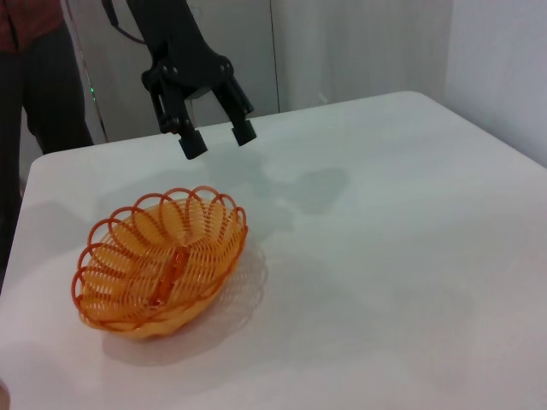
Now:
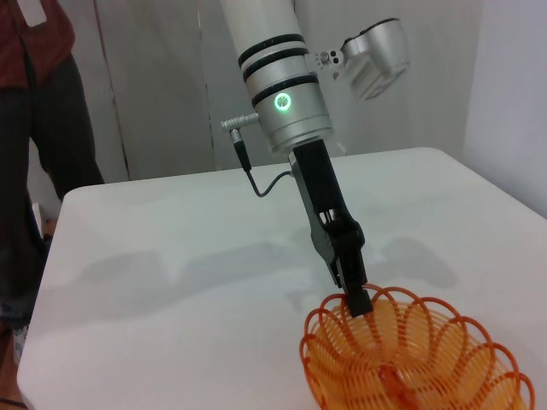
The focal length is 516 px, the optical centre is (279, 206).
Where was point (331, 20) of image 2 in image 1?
out of view
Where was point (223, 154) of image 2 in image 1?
[201, 115]
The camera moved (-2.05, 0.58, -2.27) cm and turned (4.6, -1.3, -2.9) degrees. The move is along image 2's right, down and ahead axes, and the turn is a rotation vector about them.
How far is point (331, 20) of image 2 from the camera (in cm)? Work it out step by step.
In image 1: out of view, so can't triangulate
Estimated depth ~ 159.7 cm
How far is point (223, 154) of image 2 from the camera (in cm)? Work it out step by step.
In image 1: (201, 115)
Lens distortion: small
Corrected for the turn = (201, 115) rotated by (-4.6, 1.3, 2.9) degrees = (217, 154)
Parallax in x = 217 - 223 = -6 px, too small to triangulate
Estimated depth ~ 205.1 cm
